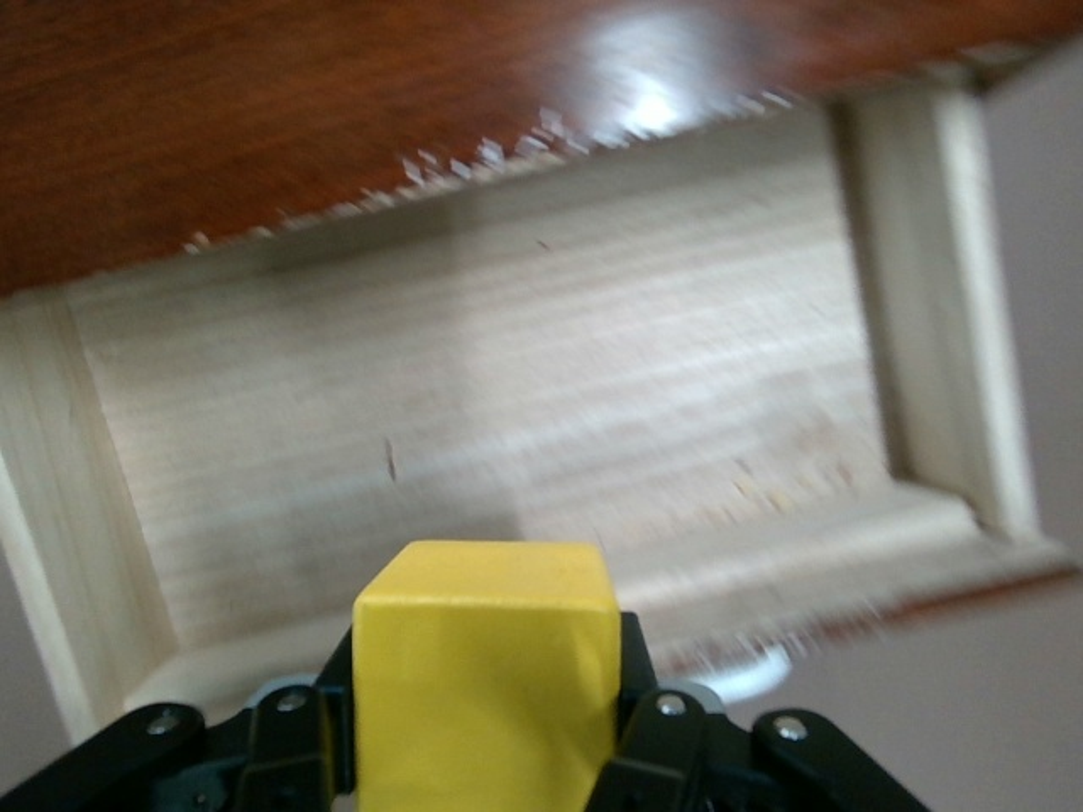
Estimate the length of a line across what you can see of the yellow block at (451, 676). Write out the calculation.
Physical size ≈ 4.8 cm
Edge pixels: (354, 676), (618, 676)
Apparent size = 618 − 354 = 264 px
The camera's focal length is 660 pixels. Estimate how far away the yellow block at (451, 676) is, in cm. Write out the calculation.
Distance = focal length × physical size ÷ apparent size = 660 × 4.8 ÷ 264 = 12.0 cm
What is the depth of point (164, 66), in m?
0.16
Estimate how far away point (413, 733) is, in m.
0.12
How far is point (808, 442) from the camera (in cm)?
25.7
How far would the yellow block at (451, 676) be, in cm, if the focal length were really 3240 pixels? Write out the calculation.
Distance = focal length × physical size ÷ apparent size = 3240 × 4.8 ÷ 264 = 58.9 cm
